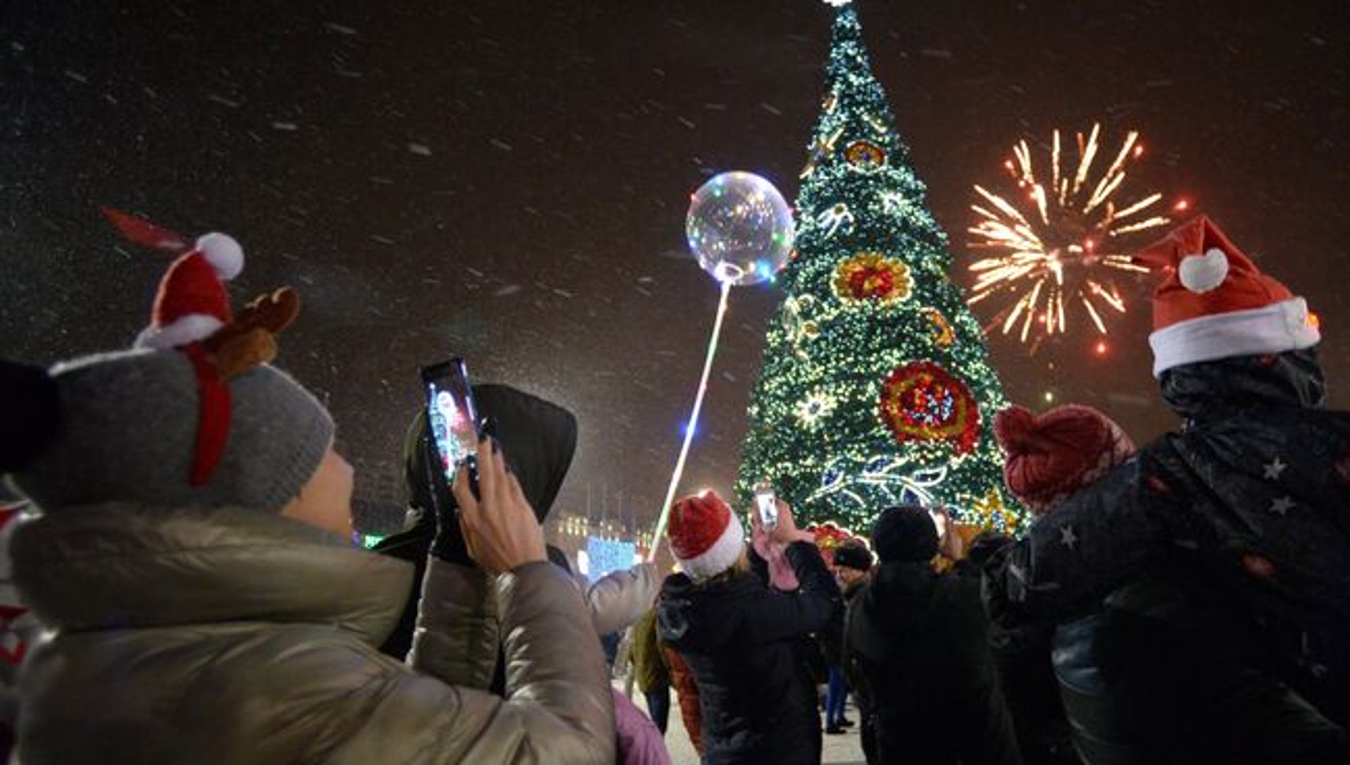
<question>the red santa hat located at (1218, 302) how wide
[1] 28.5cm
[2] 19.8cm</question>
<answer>1</answer>
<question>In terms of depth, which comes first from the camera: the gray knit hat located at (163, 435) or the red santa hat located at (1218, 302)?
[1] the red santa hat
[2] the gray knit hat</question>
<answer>2</answer>
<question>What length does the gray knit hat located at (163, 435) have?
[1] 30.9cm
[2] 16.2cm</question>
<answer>1</answer>
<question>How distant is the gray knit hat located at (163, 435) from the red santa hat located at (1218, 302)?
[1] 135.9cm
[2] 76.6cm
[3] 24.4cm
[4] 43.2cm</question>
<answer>1</answer>
